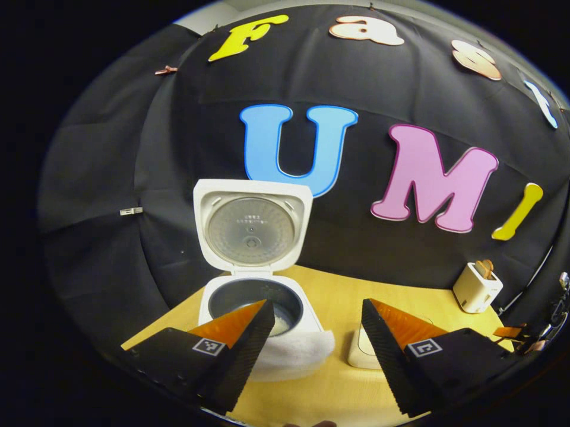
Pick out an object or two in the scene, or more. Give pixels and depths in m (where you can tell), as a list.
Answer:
- white cloth (295, 356): 0.200 m
- white toaster (476, 286)
- white rice cooker (255, 296): 0.441 m

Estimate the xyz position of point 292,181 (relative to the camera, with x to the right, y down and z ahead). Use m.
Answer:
(0.019, -0.103, 0.536)

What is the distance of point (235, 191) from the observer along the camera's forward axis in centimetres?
34.3

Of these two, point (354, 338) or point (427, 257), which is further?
point (427, 257)

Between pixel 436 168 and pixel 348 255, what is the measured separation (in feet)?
1.39

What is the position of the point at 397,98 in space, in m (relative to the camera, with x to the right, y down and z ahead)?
(0.261, -0.337, 0.331)

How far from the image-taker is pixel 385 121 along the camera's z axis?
1.226 feet

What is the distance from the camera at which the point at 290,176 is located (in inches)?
20.92

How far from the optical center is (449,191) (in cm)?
37.2

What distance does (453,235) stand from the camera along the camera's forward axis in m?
0.42

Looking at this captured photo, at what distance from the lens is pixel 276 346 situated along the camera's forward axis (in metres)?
0.22

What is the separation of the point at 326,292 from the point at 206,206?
0.50m

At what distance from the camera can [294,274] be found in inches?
27.40

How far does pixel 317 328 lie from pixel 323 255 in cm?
37.1

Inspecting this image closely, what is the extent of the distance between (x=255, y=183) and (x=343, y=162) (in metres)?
0.25

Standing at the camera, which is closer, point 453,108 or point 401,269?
point 453,108

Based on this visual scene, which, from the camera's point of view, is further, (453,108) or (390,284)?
(390,284)

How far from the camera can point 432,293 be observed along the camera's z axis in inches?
21.17
